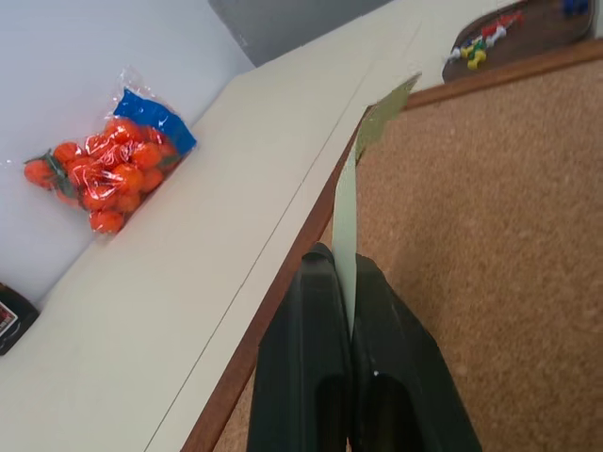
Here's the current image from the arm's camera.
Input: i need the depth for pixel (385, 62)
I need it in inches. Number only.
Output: 14.9
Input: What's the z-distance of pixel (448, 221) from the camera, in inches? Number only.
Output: 7.2
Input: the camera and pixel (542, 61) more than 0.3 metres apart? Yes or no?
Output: No.
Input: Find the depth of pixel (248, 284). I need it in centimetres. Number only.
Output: 25.9
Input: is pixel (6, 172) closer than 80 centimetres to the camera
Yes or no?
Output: Yes.
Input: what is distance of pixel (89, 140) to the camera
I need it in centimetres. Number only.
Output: 50.6
